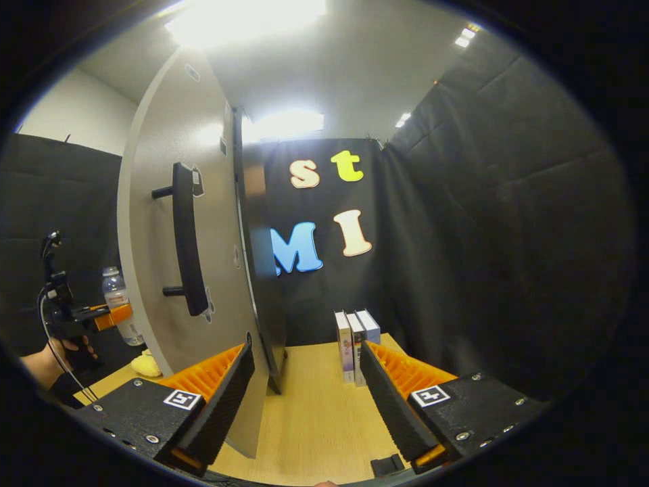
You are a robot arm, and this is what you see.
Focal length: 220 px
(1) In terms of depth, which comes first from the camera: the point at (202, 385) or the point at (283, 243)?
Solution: point at (202, 385)
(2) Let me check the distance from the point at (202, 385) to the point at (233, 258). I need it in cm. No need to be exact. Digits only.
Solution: 33
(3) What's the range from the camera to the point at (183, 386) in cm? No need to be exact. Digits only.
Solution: 7
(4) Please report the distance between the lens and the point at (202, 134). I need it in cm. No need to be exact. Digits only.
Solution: 25
